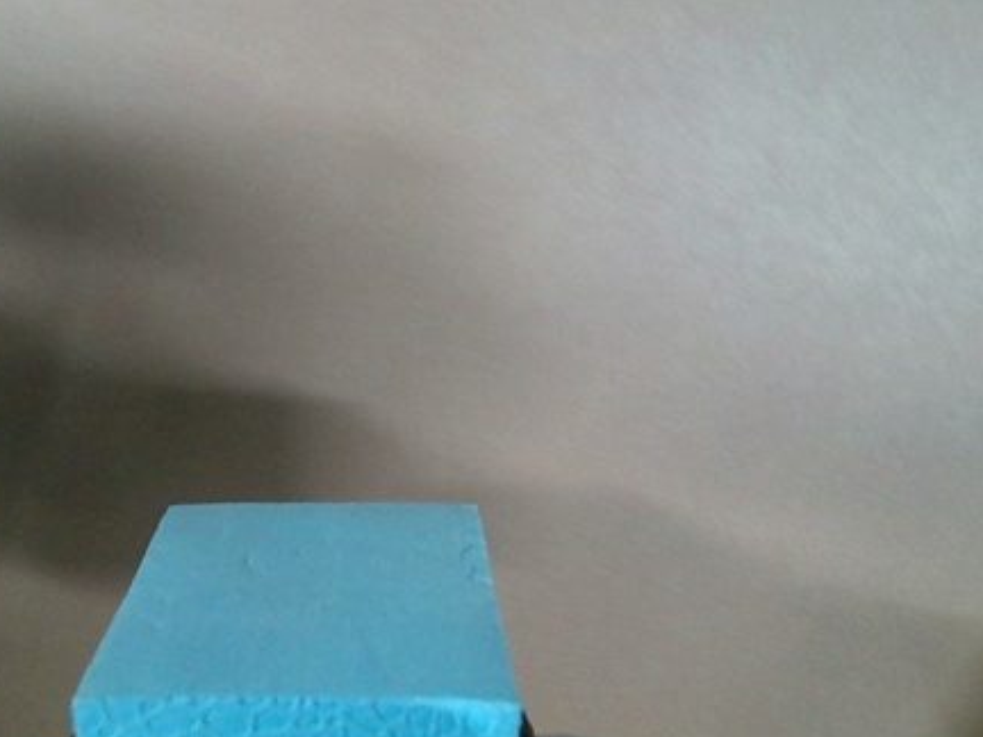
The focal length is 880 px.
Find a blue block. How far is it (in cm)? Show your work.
Location: (294, 706)
Edge pixels: (73, 705), (519, 705)
Span in the image = 519 - 73 = 446 px
True span ≈ 5.7 cm
Depth = focal length · true span / span in the image = 880 · 5.7 / 446 = 11.2 cm
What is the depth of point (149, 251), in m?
0.241
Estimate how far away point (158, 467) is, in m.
0.256
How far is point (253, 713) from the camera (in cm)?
11.0
